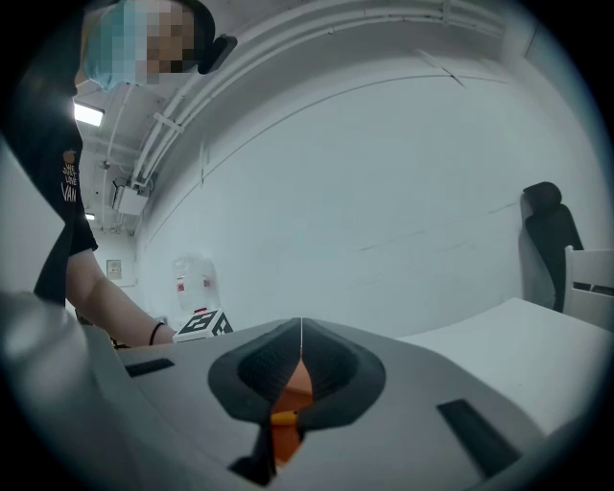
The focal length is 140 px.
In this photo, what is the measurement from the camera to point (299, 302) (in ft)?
2.47

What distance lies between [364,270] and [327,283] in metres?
0.19

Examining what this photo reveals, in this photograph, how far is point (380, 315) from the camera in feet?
1.95

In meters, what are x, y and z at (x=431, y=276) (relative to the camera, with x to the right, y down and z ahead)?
(0.554, 0.141, 0.522)

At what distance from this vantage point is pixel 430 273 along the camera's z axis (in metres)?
0.53

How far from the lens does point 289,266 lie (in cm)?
79.0

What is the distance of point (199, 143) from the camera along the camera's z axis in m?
1.38

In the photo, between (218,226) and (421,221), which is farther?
(218,226)

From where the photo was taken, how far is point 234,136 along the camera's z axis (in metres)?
1.11

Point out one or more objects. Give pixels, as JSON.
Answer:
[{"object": "orange box", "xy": [284, 425]}]

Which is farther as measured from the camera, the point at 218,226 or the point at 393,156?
the point at 218,226

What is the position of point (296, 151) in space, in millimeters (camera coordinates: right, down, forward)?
(-62, -589, 823)

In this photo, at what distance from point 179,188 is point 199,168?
53.3 centimetres

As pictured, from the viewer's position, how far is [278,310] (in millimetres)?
801

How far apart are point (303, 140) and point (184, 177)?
168.4 cm

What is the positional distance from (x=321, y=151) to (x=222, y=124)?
4.825 ft

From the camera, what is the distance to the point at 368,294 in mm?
625

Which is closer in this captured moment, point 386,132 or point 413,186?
point 413,186
